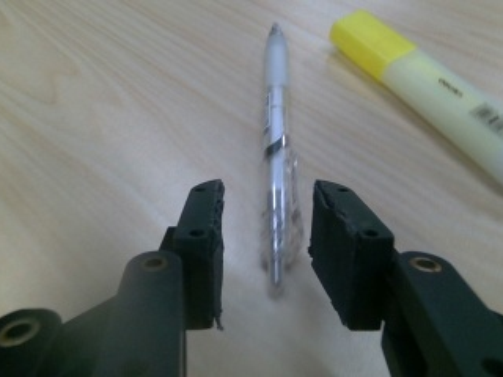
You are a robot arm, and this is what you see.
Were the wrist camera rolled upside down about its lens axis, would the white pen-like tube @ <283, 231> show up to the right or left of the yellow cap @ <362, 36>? right
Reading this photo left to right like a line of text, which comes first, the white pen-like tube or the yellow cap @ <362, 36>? the white pen-like tube
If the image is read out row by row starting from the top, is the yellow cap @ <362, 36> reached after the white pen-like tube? no
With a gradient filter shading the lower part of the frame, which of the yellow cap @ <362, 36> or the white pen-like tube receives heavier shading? the white pen-like tube
